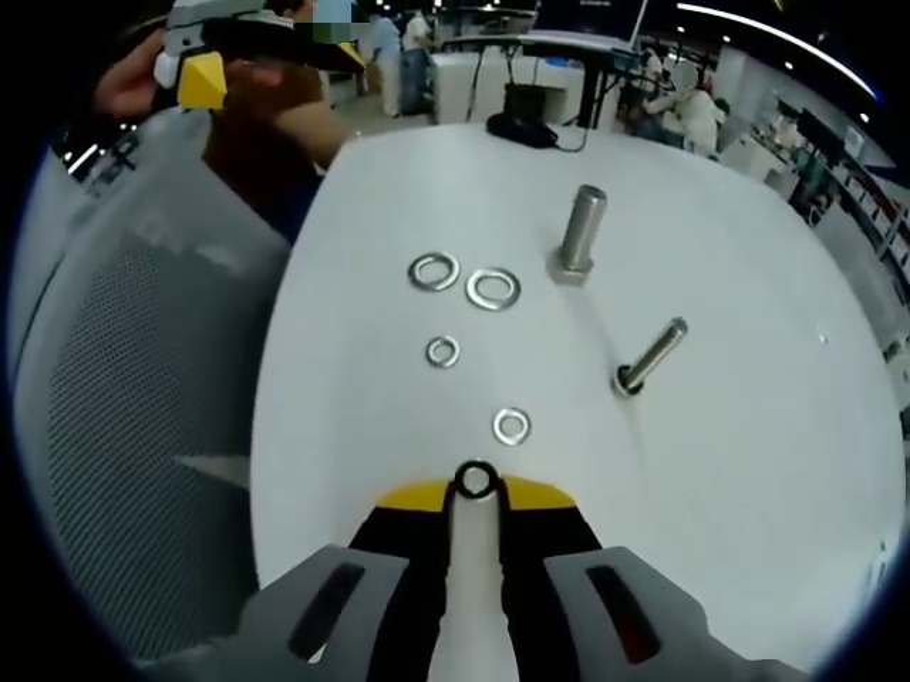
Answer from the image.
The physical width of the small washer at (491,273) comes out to 3.5 cm.
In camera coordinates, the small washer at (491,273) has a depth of 20.4 cm.
